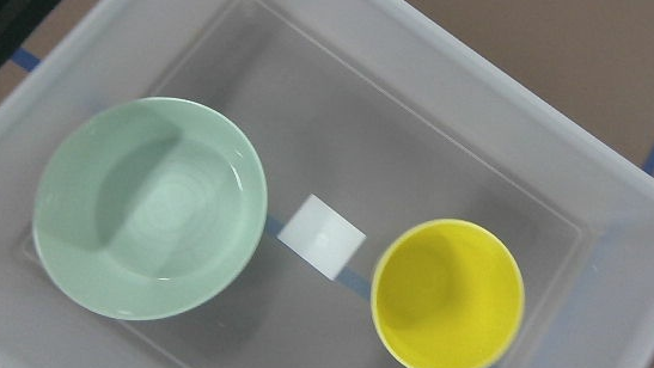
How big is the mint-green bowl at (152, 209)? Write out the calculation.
Physical size ≈ 12.4 cm
Edges: (35, 209), (266, 209)
Size in the image = 266 − 35 = 231 px
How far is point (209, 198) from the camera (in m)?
0.347
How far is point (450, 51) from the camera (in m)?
0.292
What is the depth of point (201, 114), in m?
0.331
